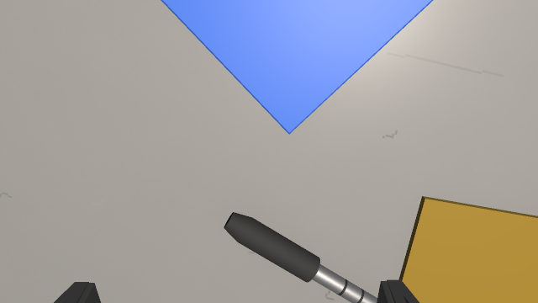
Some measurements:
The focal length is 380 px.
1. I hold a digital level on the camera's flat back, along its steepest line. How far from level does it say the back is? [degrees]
13°
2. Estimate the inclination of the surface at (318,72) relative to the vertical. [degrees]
90°
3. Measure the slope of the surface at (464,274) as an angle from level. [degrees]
0°
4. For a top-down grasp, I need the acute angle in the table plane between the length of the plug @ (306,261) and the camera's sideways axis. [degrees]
32°
